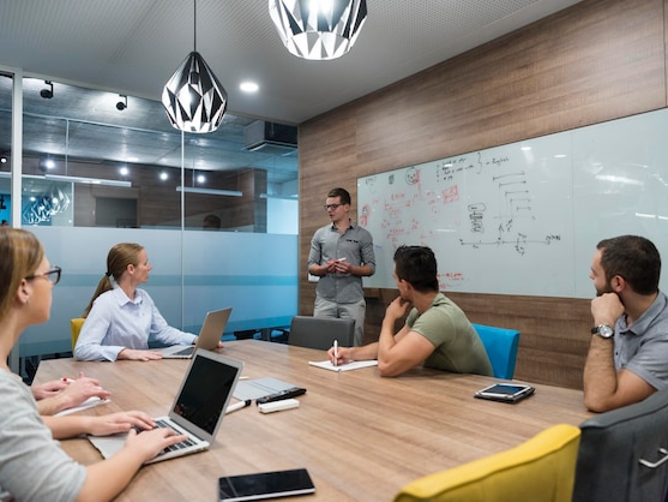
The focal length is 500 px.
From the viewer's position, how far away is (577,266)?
316 centimetres

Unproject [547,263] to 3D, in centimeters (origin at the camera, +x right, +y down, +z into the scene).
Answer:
(143, 8, 331)

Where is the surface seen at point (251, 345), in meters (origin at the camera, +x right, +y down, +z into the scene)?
(-0.49, 0.56, 2.95)

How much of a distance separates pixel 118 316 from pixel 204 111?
119 cm

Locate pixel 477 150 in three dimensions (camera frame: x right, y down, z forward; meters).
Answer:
(1.09, -0.76, 3.76)

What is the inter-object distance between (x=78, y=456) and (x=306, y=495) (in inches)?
24.5

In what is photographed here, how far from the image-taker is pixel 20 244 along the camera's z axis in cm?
105

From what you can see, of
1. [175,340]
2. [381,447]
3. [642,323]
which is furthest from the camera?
[175,340]

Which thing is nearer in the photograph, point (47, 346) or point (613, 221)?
point (613, 221)

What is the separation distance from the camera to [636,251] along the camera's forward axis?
1669 millimetres

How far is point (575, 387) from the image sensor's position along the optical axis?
3.16 metres

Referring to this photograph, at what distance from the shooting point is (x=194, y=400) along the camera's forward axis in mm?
1407

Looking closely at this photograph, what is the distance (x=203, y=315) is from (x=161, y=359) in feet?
8.91

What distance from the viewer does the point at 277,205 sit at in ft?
18.4

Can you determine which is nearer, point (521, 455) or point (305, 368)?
point (521, 455)

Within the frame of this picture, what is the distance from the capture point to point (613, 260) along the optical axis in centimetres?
172

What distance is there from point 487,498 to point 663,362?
111 centimetres

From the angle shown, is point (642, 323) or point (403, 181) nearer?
point (642, 323)

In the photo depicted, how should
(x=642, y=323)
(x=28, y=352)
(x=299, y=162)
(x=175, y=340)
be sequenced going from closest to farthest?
(x=642, y=323) → (x=175, y=340) → (x=28, y=352) → (x=299, y=162)

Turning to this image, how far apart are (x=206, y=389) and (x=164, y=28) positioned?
2.97 m

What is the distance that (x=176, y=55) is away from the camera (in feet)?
12.9

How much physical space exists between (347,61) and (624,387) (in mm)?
3299

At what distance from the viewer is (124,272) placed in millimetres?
2804
